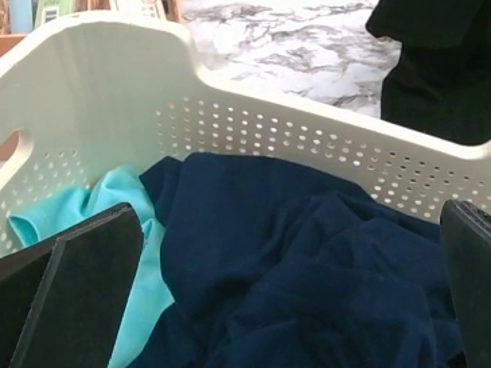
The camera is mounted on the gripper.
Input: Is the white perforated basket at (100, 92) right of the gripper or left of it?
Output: Left.
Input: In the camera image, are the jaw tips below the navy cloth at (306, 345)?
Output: No.
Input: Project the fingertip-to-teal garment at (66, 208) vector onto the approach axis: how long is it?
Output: Approximately 11.5 cm.
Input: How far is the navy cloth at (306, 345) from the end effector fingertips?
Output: Approximately 15.2 cm.
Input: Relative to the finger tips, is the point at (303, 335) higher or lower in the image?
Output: Lower.
